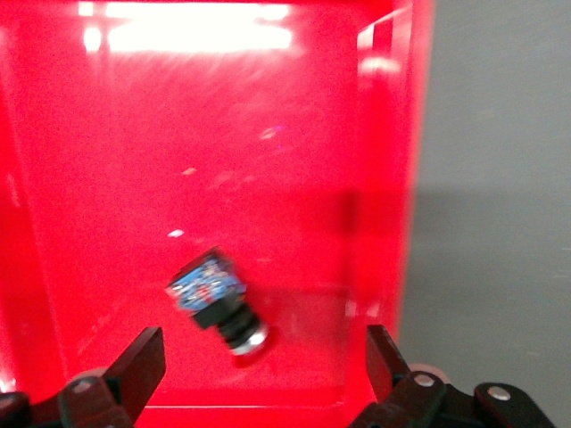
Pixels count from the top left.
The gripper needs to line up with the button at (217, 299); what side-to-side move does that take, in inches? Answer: 1.3 inches to the left.
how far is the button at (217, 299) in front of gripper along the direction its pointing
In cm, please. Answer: 4.9 centimetres.
